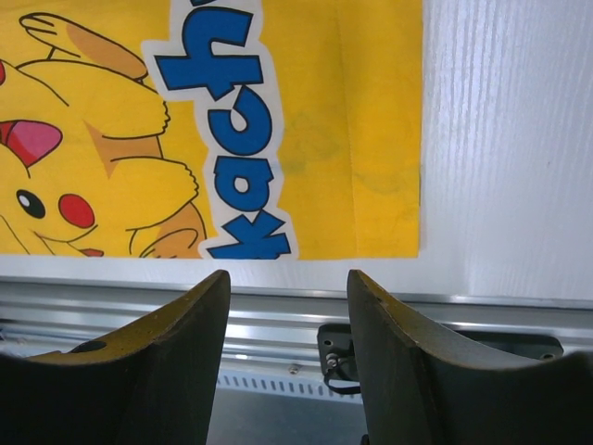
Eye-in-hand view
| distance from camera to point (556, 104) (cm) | 20 |
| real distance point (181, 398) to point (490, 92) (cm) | 22 |
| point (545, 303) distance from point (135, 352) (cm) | 31 |
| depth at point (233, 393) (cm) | 42 |
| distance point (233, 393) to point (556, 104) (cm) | 41 |
